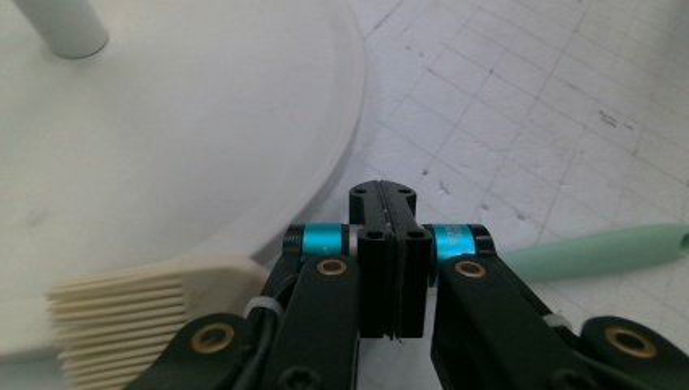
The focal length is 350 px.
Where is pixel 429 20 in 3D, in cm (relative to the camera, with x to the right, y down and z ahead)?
(4.2, -8.5, 17.2)

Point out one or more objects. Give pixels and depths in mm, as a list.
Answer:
- handle [600, 249]: 124 mm

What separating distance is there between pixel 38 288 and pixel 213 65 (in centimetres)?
8.8

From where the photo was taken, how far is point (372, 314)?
0.075m

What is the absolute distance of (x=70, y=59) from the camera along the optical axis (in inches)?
4.83

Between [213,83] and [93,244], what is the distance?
65 mm

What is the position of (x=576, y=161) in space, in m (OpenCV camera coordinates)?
(0.096, -0.014, 0.146)

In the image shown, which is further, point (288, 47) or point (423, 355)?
point (288, 47)

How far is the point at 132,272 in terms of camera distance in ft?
0.310

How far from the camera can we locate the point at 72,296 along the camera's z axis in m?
0.089

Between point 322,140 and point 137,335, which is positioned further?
point 322,140

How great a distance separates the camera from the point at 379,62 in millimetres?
156

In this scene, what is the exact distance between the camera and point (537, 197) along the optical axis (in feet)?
0.445

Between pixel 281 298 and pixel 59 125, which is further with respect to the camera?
pixel 59 125

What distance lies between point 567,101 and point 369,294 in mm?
145

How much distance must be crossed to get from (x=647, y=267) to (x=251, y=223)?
0.142 m

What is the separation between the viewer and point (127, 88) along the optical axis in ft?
0.396

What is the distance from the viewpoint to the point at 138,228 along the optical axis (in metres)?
0.101
